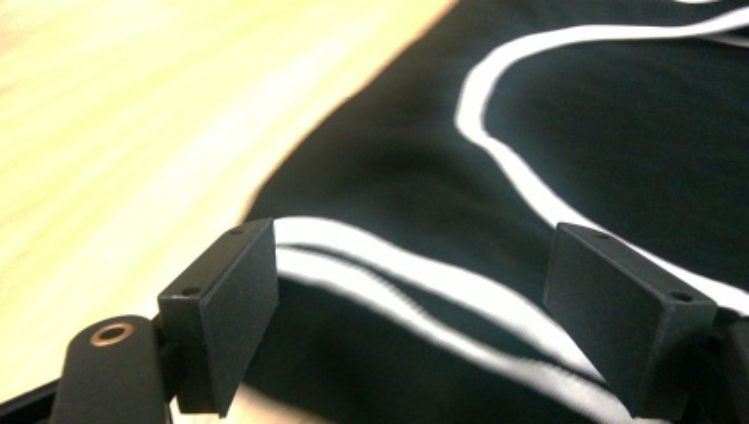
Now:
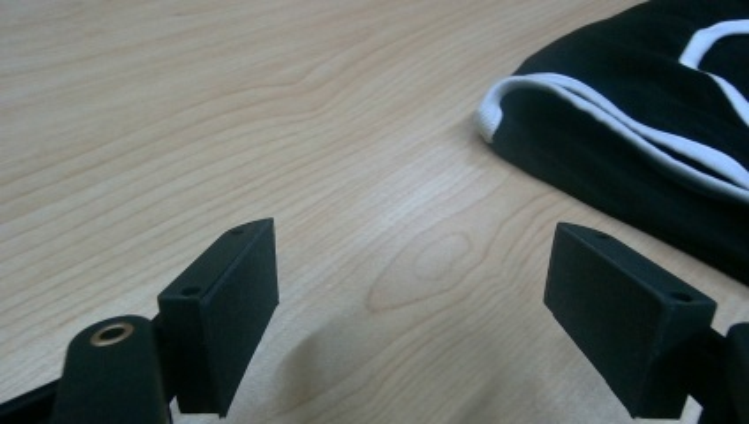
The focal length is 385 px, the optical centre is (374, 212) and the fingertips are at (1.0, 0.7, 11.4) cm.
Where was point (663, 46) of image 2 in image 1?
[432, 112]
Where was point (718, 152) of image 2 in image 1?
[502, 289]
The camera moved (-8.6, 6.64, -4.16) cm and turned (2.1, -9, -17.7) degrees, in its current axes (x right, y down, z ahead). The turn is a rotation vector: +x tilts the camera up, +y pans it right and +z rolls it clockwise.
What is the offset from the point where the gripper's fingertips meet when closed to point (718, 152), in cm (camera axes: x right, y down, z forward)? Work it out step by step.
Match in image 1: (502, 289)
Lens distortion: small
With the camera's turn undone = (502, 289) rotated by (-2.1, 9, 17.7) degrees = (539, 357)
Shift in y = 357 - 152 = 205 px
Pixels from centre = 357 - 212 = 145 px
Depth = (focal length × move down - pixels from centre × move ahead) / shift = (385 × 6.64 - 145 × (-4.16)) / 205 = (2556.4 - (-603.2)) / 205 = 3159.6 / 205 = 15.4 cm
Right of the camera = (x - centre x) × depth / focal length = (718 - 374) × 15.4 / 385 = 13.8 cm
Down from the camera = (y - centre y) × depth / focal length = (152 - 212) × 15.4 / 385 = -2.4 cm
From the fingertips = (right, down, depth) - fingertips = (13.8, -2.4, 15.4) - (1.0, 0.7, 11.4) = (12.8, -3.1, 4.0) cm
Between the fingers? no
